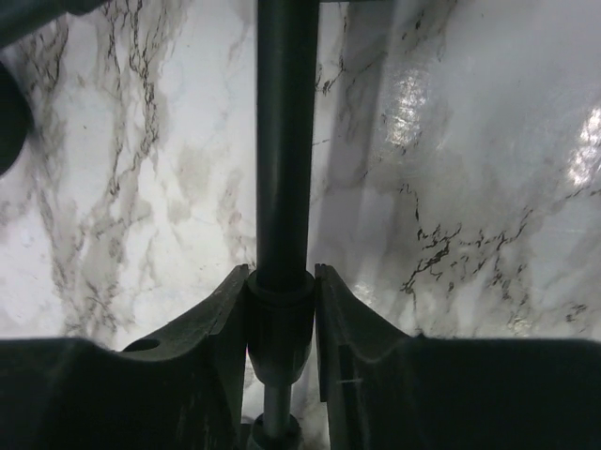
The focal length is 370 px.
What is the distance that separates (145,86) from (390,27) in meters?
0.122

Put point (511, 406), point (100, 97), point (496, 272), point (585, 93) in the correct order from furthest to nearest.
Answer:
point (100, 97) > point (496, 272) > point (585, 93) > point (511, 406)

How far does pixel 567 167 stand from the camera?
12.4cm

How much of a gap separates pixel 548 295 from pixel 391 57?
107 millimetres

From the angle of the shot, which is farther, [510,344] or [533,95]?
[533,95]

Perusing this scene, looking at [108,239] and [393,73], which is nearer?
[393,73]

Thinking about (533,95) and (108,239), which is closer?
(533,95)

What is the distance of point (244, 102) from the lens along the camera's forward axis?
6.46 inches

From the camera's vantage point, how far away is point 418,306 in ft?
0.511

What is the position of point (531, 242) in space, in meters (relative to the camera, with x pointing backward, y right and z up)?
(-0.133, 0.084, -0.005)

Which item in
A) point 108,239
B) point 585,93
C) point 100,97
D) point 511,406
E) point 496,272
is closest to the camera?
point 511,406

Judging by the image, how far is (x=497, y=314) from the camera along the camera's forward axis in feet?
0.472

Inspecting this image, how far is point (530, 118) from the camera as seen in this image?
0.125 meters

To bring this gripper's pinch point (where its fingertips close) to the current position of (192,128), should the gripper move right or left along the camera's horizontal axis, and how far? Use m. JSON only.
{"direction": "left", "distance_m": 0.048}

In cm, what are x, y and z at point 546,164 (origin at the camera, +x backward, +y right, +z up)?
(-12.6, 8.4, 2.2)

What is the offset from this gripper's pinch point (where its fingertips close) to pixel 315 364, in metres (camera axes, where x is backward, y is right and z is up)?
(-0.034, 0.012, -0.049)

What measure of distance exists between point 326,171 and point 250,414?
14.6cm

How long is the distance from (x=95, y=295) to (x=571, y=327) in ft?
0.842

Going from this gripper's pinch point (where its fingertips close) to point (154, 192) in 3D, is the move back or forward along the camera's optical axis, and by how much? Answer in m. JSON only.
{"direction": "forward", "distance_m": 0.048}

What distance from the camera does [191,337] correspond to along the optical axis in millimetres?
78

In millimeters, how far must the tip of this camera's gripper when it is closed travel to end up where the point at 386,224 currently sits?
45

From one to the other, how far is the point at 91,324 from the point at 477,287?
9.42 inches

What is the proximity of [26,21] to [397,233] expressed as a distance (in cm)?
17.6

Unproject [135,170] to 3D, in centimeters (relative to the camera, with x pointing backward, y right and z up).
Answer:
(-19.9, -9.1, 3.1)

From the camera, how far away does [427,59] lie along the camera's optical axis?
13.2 centimetres

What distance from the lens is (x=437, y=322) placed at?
15.4 cm

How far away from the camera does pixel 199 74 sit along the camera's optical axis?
170 millimetres
